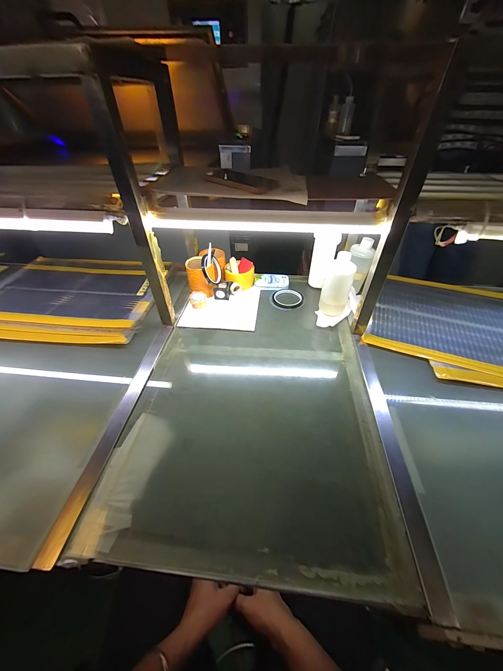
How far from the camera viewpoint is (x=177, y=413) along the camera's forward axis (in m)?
0.50

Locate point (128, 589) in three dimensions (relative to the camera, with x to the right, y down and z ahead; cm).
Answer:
(-21.4, 44.1, 43.1)

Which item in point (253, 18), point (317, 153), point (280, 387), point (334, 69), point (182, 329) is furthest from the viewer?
point (317, 153)

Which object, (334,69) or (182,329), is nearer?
(182,329)

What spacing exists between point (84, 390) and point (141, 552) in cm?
85.4

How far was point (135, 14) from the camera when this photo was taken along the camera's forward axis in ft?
4.96

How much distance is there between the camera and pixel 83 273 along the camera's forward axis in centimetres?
87.5

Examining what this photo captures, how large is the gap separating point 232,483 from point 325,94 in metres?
2.65

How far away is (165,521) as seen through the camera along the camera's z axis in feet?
1.23

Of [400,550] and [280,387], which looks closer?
[400,550]

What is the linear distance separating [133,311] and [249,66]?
6.206ft

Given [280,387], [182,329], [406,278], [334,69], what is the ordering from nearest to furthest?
1. [280,387]
2. [182,329]
3. [406,278]
4. [334,69]

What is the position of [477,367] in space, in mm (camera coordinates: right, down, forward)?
(506, 71, 556)

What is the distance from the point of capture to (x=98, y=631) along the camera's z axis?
40.1cm

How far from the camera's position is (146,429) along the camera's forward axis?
0.47 metres

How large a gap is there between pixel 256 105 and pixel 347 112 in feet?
2.38

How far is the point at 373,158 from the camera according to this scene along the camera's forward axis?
621mm

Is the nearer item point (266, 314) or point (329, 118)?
point (266, 314)

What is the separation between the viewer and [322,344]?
0.63 m

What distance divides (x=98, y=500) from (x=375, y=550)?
41.4 centimetres

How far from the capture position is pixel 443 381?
0.54m

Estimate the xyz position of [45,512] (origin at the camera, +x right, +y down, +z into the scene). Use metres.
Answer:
(-0.321, 0.274, 0.386)

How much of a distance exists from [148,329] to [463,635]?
750mm
